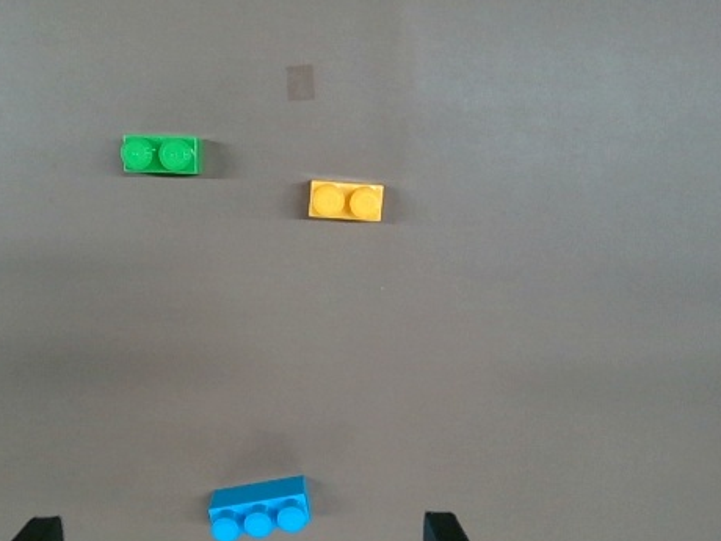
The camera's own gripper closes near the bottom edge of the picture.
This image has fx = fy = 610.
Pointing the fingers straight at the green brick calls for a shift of 4.1 in to the left and 5.8 in up.
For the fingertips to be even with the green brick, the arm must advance 13.8 in.
